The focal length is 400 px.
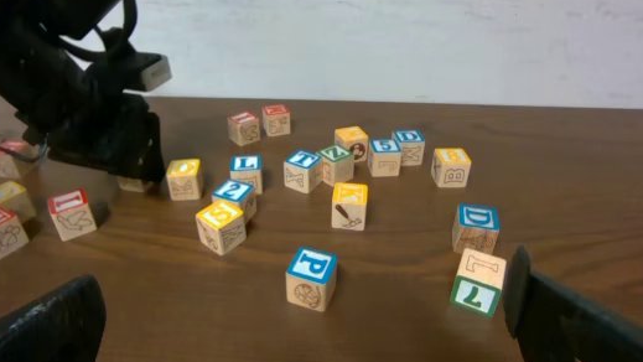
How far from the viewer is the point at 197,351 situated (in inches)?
10.42

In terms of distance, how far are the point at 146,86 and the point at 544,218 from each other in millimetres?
393

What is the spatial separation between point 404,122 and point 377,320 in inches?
13.05

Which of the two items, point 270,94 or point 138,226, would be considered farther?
point 270,94

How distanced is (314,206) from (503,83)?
0.38 meters

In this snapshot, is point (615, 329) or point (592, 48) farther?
point (592, 48)

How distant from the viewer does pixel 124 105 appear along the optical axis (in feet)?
1.11

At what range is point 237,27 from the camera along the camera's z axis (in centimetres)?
56.3

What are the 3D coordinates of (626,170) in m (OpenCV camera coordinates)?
(0.342, -0.012, 0.464)

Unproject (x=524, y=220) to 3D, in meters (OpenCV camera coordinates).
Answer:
(0.190, 0.036, 0.386)

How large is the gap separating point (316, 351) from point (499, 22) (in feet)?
1.62

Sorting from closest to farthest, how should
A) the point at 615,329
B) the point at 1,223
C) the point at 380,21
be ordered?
the point at 615,329, the point at 1,223, the point at 380,21

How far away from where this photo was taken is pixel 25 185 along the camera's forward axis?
0.42m

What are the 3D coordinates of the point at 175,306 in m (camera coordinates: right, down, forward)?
(-0.108, 0.092, 0.293)

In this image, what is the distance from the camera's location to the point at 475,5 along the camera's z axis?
1.756ft

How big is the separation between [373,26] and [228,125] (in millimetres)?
246

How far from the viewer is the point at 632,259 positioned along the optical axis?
0.35m

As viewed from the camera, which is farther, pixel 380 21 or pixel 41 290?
pixel 380 21

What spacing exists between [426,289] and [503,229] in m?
0.11

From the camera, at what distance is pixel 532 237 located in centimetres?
36.6

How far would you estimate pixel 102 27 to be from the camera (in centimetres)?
57.0

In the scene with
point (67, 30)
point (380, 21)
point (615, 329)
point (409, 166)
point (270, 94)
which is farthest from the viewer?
point (270, 94)

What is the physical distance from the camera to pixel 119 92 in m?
0.35
